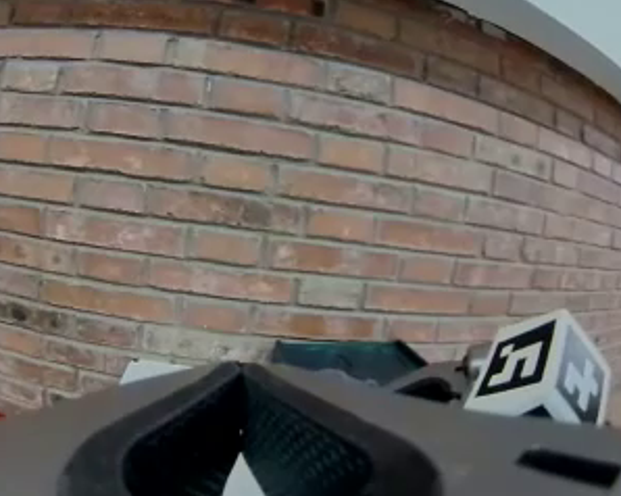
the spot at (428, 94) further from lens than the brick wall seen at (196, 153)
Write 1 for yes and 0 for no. 1
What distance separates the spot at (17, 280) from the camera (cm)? 39.3
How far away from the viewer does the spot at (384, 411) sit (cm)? 8.3
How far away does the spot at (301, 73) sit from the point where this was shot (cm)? 44.9
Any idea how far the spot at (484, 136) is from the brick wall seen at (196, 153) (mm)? 529
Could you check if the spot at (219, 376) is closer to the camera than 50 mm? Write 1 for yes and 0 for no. 0
